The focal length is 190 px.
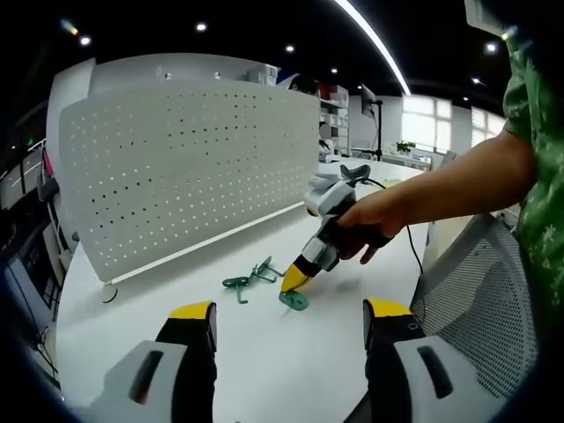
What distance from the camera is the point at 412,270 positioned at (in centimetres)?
29.8

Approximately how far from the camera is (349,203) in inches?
10.25

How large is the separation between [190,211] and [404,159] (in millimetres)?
3413

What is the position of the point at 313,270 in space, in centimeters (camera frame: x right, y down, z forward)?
(3.7, 7.6, 25.1)

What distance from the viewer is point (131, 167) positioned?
9.54 inches

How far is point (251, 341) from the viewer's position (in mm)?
198

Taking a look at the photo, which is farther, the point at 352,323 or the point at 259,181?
the point at 259,181

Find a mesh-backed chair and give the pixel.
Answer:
[476, 300]

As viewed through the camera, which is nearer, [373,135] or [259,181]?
[259,181]

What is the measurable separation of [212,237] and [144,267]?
18.2cm

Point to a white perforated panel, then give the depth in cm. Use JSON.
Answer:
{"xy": [185, 168], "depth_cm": 32.6}

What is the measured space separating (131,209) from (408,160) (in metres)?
3.50

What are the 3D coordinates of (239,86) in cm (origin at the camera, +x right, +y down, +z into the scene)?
(-10.9, -29.5, 34.2)

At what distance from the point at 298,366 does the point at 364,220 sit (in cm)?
20.5

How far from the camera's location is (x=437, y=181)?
0.586 feet

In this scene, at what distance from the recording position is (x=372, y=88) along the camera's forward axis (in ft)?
13.99

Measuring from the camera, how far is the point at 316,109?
0.55 meters

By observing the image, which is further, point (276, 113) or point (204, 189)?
point (276, 113)

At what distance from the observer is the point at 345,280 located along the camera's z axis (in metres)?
0.30

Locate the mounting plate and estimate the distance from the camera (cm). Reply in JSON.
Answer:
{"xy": [293, 300], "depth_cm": 25.8}
